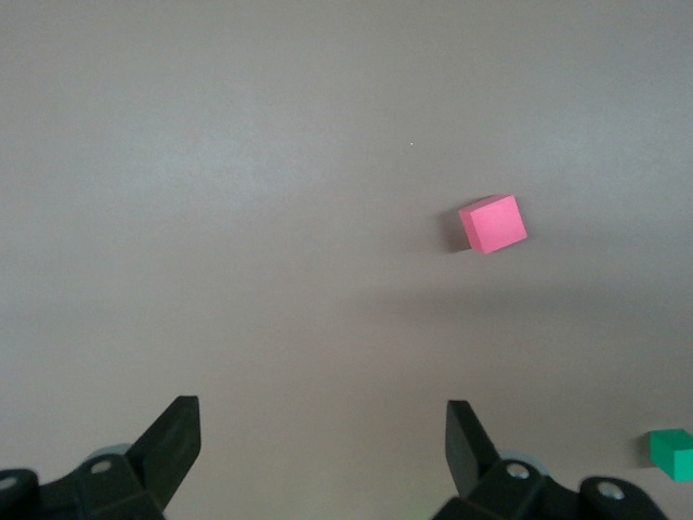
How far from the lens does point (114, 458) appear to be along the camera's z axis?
4.22 inches

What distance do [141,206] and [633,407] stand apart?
796 millimetres

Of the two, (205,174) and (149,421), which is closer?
(205,174)

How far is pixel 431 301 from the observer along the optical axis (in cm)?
61.5

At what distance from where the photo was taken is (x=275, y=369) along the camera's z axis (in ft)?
2.087

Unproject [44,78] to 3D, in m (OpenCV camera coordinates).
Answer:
(-0.417, -0.255, 0.569)

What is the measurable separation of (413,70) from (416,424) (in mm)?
515

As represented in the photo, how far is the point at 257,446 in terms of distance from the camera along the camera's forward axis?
2.159 feet

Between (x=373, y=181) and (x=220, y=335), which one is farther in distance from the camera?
(x=220, y=335)

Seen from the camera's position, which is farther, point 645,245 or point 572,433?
point 572,433

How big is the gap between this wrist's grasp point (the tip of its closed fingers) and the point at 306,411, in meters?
0.512

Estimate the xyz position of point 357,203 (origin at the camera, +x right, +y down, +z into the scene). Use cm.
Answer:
(1.1, -8.7, 59.3)

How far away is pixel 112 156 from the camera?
1.922 ft

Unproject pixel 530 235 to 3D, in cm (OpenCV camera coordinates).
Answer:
(25.7, -4.1, 59.7)

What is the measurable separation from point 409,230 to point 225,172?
0.891 feet

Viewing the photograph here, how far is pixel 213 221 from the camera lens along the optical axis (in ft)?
1.967

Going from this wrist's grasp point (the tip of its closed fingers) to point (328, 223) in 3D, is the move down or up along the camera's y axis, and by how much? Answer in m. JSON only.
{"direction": "up", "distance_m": 0.120}

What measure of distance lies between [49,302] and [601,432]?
0.866 m

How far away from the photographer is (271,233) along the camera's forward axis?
60.1 cm

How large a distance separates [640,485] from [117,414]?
0.833 metres

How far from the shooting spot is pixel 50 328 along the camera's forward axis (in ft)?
2.066

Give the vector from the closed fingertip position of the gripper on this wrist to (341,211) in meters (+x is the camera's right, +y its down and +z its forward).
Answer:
(-0.001, -0.137, 0.431)

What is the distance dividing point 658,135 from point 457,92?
285 mm

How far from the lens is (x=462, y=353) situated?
24.70 inches

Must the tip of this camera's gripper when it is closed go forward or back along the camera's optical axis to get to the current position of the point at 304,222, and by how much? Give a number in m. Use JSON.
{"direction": "forward", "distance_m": 0.434}
